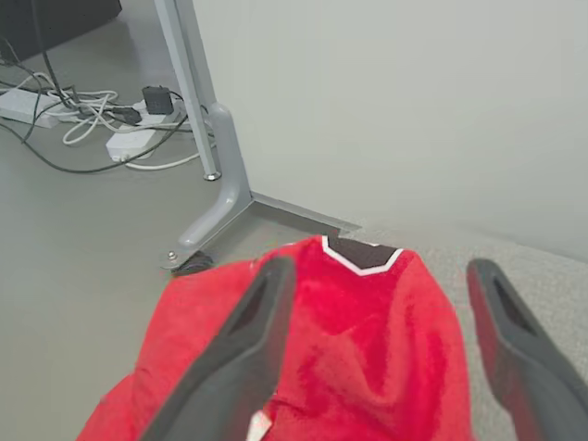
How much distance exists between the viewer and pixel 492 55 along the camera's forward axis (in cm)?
48.3

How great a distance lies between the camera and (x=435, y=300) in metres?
0.200

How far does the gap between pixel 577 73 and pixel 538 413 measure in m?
0.493

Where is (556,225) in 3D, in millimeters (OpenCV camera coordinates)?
(346, 6, 544)

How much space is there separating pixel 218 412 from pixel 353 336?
11.7cm

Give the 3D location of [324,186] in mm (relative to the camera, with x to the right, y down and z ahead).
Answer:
(53, -58, 794)

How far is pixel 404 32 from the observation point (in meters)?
0.539

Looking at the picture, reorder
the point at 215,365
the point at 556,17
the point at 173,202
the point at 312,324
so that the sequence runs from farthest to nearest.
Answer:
the point at 173,202 > the point at 556,17 > the point at 312,324 > the point at 215,365

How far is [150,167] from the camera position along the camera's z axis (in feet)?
3.737

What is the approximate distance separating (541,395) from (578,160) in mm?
522

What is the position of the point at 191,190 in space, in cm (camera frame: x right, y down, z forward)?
(-22.1, -6.5, 106.7)

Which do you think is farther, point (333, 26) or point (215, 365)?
point (333, 26)

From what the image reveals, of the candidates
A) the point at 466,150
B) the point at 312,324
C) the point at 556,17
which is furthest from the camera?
the point at 466,150

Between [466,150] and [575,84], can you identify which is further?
[466,150]

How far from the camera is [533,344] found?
0.228 feet

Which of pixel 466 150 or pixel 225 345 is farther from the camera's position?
pixel 466 150

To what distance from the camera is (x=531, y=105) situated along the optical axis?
0.483 m

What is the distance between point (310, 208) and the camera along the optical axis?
2.769ft

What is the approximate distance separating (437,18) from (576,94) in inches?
7.07

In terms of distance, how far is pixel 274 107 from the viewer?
74.6 centimetres

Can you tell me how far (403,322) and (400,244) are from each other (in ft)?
0.578

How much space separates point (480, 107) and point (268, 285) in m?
0.512

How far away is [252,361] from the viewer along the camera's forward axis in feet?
0.260
